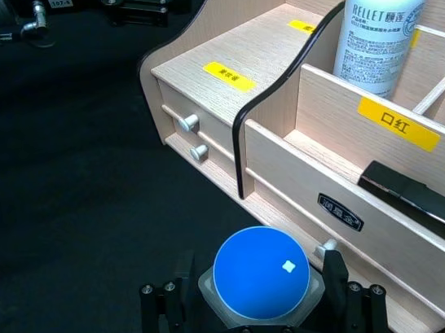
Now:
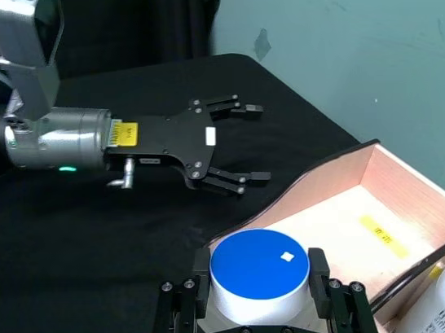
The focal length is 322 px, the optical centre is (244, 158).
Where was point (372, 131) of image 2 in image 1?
out of view
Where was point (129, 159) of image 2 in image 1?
[37, 2]
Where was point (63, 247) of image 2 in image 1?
[4, 140]
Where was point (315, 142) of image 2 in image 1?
hidden
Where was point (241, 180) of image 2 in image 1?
[162, 1]
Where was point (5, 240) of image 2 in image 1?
out of view
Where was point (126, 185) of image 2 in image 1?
[40, 24]
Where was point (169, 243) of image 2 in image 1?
[116, 113]
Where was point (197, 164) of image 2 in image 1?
out of view
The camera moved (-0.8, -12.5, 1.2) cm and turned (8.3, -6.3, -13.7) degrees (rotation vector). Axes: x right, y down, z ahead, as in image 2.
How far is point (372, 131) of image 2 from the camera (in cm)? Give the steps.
Same point in image 1: out of view, so can't triangulate
Depth by eye ≈ 52.5 cm
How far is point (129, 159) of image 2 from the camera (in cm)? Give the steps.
Same point in image 1: (37, 2)
Lens distortion: small
With the camera's turn undone = (37, 2) rotated by (-8.3, 6.3, 13.7) degrees = (126, 28)
Disparity in y = 28 - 159 = -131 px
Pixels from centre = 28 - 158 = -130 px
Depth = (focal length * move down - pixels from centre * move ahead) / disparity = (322 * (-12.5) - (-130) * 1.2) / (-131) = (-4025 - (-156)) / (-131) = -3869 / (-131) = 29.5 cm
